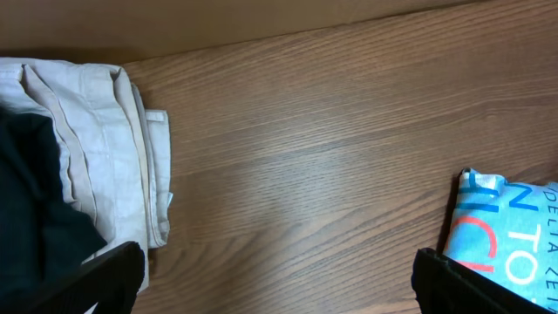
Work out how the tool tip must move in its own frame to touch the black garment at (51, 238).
Left: 199 mm, then down: 98 mm, then forward: 117 mm

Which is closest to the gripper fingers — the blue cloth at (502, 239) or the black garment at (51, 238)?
The black garment

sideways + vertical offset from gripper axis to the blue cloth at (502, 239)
Right: 257 mm, then down: 154 mm

